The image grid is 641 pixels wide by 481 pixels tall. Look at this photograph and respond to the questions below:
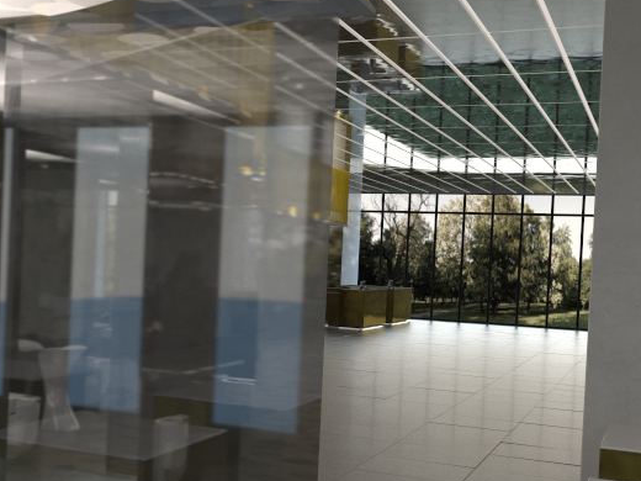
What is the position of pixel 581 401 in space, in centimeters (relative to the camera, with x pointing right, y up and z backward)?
(483, -315, -2243)

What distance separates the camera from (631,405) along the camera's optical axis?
11.9 meters

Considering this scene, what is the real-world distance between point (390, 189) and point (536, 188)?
20.6ft

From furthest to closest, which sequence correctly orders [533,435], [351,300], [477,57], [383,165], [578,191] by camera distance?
[578,191]
[351,300]
[383,165]
[477,57]
[533,435]

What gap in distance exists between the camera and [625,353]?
39.0ft

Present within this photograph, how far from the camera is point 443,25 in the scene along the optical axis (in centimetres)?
1599

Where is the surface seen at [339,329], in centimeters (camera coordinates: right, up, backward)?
(59, -333, -4055)

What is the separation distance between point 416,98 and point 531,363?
10.8m

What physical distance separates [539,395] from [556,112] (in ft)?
20.2

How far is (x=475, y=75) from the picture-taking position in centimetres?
2024

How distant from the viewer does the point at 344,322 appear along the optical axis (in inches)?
1649

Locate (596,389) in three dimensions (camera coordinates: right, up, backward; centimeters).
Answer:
(271, -155, -1196)

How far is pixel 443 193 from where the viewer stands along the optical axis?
51.7 m

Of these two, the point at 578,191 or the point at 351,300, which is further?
the point at 578,191

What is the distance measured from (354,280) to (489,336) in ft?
36.5

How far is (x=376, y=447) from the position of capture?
14949mm

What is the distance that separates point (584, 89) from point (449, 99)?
8.43 feet

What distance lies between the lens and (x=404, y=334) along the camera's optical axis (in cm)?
3997

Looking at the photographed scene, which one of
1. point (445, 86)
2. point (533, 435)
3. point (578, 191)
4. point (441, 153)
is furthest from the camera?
point (578, 191)

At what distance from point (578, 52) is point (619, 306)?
7161 millimetres

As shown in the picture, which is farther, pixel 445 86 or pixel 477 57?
pixel 445 86

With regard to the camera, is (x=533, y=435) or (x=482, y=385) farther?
(x=482, y=385)

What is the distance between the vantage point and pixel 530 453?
51.0 feet
